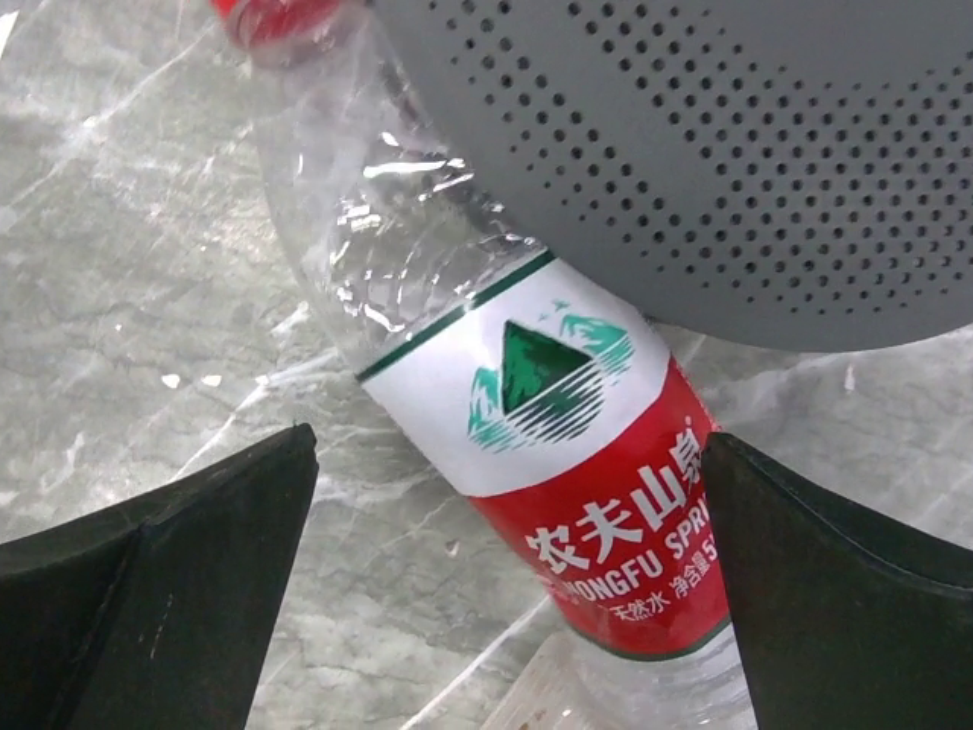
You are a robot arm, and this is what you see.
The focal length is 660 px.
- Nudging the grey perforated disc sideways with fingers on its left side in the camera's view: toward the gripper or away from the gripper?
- away from the gripper
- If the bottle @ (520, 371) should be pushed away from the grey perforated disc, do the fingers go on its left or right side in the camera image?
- right
